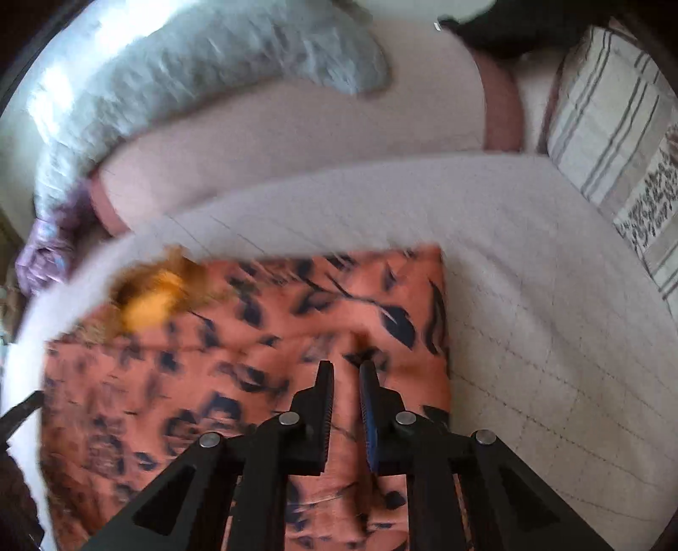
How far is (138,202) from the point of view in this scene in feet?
1.102

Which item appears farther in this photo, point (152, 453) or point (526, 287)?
point (526, 287)

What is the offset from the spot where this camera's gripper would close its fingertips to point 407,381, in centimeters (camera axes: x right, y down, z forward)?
(3.6, 1.2, 0.6)

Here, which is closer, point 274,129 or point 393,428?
point 393,428

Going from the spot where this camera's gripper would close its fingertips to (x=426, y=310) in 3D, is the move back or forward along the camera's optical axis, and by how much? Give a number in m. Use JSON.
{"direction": "forward", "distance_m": 0.027}

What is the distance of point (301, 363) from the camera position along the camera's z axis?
5.99 inches

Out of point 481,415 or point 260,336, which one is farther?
point 260,336

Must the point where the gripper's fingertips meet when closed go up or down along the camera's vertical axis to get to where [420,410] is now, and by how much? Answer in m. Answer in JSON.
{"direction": "down", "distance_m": 0.026}

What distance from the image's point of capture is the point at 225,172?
1.098 ft

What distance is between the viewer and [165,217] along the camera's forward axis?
0.995 feet

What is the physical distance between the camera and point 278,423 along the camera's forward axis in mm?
72

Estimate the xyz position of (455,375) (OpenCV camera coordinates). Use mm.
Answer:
(76, 53, 154)

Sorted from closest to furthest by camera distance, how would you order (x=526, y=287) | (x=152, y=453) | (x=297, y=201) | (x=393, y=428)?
(x=393, y=428) → (x=152, y=453) → (x=526, y=287) → (x=297, y=201)

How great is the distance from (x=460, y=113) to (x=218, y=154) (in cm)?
35.8

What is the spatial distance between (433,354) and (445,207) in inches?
6.81

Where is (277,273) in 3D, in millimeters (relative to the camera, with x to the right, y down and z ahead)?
(-50, -16, 206)

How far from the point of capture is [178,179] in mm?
331

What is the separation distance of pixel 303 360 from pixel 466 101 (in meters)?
0.394

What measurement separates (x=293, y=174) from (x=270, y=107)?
0.356 feet

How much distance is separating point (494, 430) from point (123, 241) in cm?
48.8

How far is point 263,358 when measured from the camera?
6.22 inches

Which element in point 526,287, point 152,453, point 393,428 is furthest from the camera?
point 526,287

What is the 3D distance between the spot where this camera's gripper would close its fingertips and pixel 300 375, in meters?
0.033

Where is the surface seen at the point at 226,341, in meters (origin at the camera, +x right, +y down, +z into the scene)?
(-0.083, 0.035, 0.176)

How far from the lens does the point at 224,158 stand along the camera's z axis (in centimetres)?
31.9

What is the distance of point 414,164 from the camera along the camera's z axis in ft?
0.978

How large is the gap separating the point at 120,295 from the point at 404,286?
280mm
